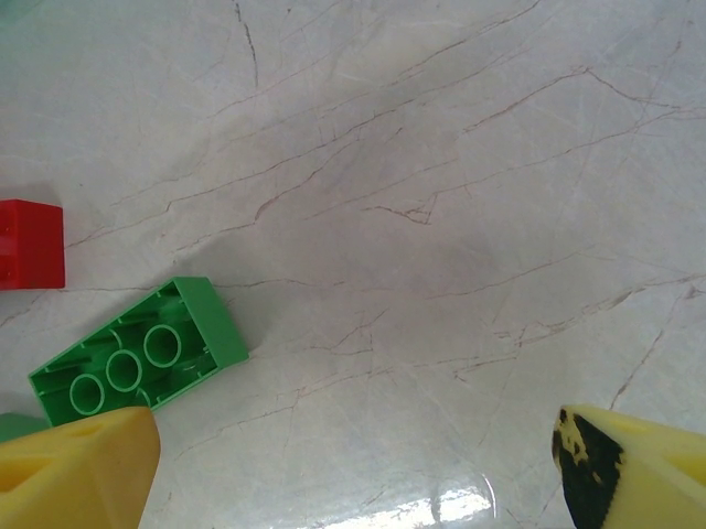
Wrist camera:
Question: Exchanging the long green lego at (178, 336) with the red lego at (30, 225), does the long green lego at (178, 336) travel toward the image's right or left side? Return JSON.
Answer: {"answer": "left"}

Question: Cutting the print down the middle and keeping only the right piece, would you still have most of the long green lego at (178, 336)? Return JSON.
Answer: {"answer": "no"}

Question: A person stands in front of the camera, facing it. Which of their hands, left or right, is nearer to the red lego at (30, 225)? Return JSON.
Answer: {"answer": "right"}

